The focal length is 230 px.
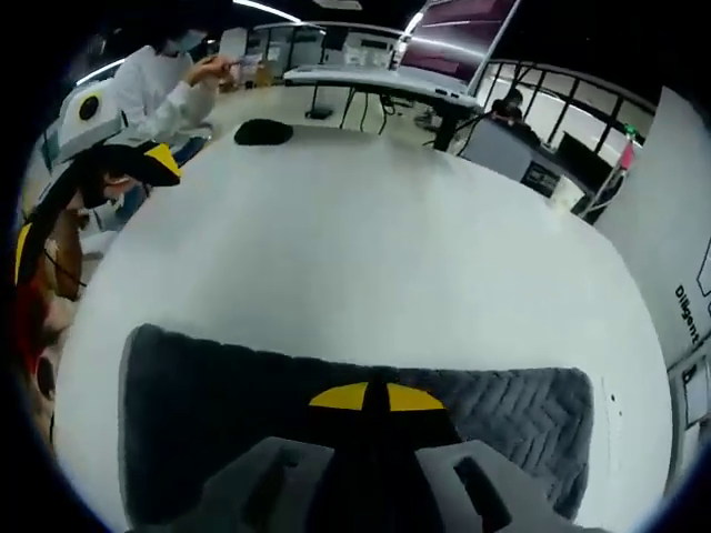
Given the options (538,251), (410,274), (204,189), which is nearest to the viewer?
(410,274)

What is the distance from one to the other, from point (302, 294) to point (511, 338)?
17.0cm

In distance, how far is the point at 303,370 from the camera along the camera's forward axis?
0.12m

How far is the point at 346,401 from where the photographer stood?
8.7 centimetres

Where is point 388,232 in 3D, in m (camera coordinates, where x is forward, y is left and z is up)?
(0.214, -0.018, 0.041)

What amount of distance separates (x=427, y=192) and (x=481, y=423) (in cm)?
26.0

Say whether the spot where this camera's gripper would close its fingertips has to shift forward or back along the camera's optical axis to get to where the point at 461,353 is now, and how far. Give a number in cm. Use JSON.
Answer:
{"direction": "forward", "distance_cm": 2.4}

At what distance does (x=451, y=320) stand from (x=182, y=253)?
0.23 m

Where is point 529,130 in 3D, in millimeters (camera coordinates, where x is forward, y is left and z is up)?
(1622, -1638, 1499)

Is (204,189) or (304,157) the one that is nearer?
(204,189)

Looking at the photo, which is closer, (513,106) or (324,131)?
(324,131)

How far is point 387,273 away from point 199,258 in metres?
0.15

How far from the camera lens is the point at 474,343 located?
6.21 inches

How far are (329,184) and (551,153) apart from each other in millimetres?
2623

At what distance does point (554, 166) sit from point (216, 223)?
7.281 ft

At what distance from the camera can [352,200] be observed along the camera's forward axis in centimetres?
23.5

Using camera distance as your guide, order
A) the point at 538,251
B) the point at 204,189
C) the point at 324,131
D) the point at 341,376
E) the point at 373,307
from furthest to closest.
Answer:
1. the point at 324,131
2. the point at 538,251
3. the point at 204,189
4. the point at 373,307
5. the point at 341,376

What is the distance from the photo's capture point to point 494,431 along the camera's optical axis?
0.11 metres

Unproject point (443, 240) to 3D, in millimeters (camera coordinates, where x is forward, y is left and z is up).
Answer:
(225, -75, 37)

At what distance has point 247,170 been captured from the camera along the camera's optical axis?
0.24 metres

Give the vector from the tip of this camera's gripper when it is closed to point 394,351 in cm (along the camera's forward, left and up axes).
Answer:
(1.7, -0.5, 0.8)

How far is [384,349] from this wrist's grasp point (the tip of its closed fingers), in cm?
1.9

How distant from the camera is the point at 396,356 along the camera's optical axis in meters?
0.14

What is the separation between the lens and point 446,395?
0.388 ft

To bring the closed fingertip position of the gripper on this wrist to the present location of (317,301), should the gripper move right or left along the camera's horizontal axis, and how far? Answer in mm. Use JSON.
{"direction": "left", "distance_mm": 46}

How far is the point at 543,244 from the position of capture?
0.28 m

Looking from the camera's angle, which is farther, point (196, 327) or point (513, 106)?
point (513, 106)
